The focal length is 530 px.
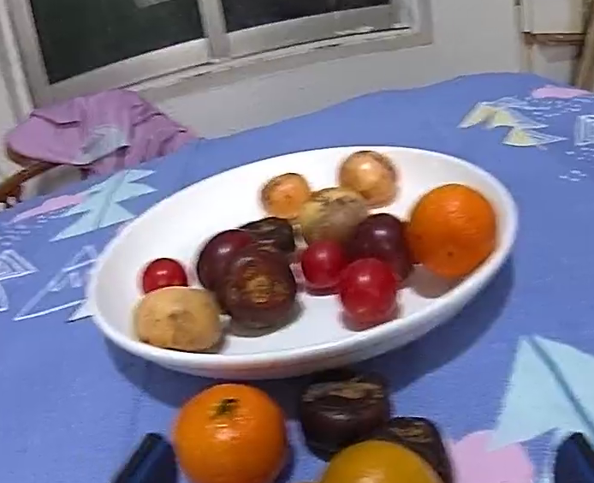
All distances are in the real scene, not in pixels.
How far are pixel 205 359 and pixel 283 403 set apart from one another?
1.78 inches

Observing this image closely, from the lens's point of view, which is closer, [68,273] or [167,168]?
[68,273]

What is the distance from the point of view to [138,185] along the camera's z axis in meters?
0.53

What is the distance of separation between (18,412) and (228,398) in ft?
0.53

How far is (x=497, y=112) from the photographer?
1.673 feet

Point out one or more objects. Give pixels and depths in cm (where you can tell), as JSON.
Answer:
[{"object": "orange mandarin", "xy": [229, 440], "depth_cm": 17.6}, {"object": "white oval dish", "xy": [234, 356]}]

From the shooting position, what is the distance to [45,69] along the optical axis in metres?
1.39

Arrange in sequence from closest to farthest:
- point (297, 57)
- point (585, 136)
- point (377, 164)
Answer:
point (377, 164)
point (585, 136)
point (297, 57)

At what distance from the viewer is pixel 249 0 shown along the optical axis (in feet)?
4.57

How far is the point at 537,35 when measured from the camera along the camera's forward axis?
1382 mm

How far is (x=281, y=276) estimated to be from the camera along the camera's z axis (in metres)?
0.27

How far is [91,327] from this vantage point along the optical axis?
1.062ft

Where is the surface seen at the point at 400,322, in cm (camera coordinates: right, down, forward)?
(4.1, 3.2, 20.8)

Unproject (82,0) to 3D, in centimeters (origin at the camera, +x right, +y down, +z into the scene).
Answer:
(-63.2, -70.4, 132.5)

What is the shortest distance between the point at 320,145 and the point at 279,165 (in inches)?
4.64

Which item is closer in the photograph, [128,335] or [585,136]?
[128,335]

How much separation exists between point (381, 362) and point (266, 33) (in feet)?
4.46

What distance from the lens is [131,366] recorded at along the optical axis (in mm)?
279
